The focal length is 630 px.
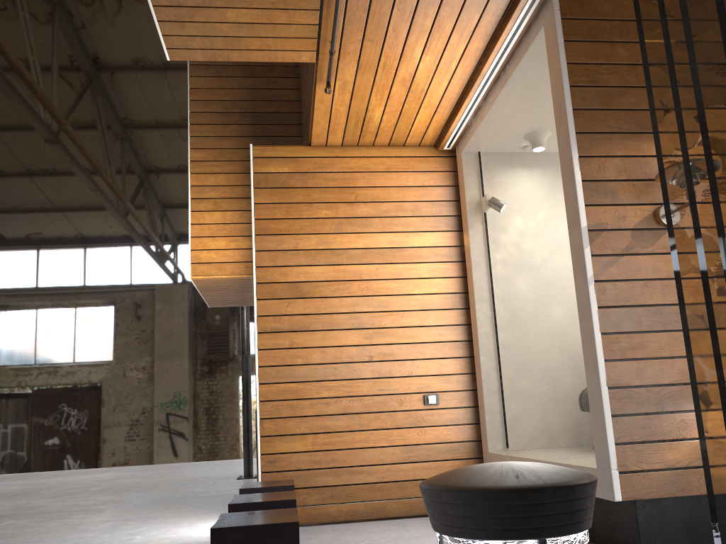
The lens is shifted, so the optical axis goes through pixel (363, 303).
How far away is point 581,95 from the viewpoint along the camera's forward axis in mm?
3355

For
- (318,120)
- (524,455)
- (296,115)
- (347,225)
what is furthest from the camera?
(296,115)

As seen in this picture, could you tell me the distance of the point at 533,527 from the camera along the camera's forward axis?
851mm

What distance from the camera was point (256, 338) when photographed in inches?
195

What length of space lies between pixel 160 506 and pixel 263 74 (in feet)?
15.3

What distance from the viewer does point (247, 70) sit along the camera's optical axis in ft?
21.8

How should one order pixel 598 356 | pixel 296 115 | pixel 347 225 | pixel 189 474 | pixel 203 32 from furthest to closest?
pixel 189 474 > pixel 296 115 > pixel 347 225 > pixel 203 32 > pixel 598 356

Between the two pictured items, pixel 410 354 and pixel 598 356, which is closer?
pixel 598 356

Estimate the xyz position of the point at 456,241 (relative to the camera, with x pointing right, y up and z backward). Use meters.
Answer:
(0.79, 0.52, -5.29)

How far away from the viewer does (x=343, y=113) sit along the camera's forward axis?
4.77 m

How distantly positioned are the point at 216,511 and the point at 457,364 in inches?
107

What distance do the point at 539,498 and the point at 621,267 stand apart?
262cm

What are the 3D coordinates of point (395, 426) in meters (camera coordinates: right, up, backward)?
(0.25, -0.97, -4.94)

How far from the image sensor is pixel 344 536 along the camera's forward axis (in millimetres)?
4249

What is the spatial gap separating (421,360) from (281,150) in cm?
210

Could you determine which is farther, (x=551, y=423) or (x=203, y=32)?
(x=551, y=423)

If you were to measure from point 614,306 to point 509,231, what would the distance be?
2.10 m

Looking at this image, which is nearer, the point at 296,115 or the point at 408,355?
the point at 408,355

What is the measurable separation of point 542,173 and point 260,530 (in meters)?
3.97

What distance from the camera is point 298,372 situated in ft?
16.2

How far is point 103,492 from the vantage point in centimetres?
843

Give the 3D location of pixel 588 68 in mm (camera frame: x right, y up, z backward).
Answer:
(1219, 1270, -3390)

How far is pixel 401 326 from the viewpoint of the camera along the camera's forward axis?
5116 mm
